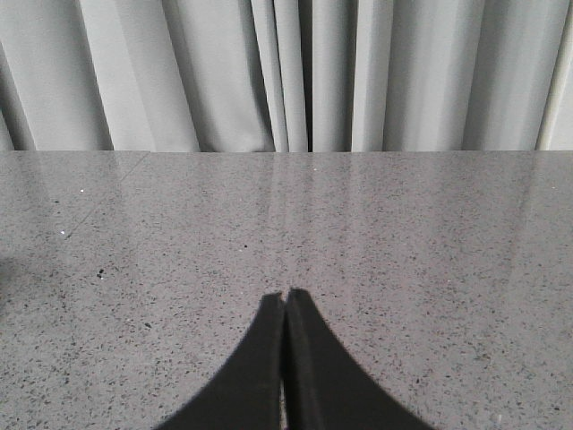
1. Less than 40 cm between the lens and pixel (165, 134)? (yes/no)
no
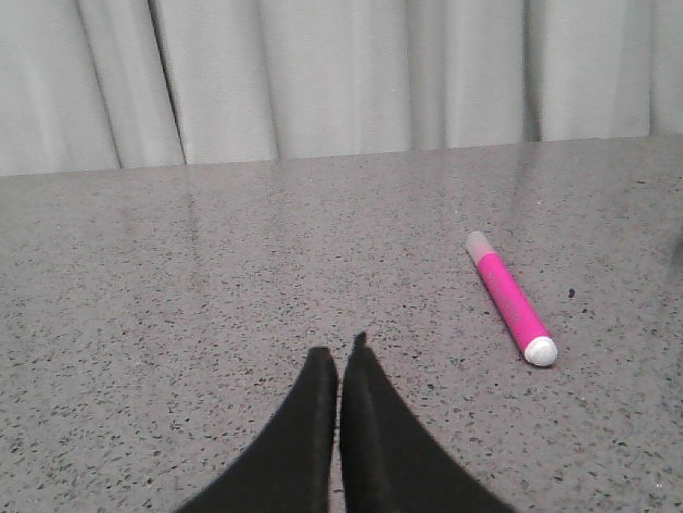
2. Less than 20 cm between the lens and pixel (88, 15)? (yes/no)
no
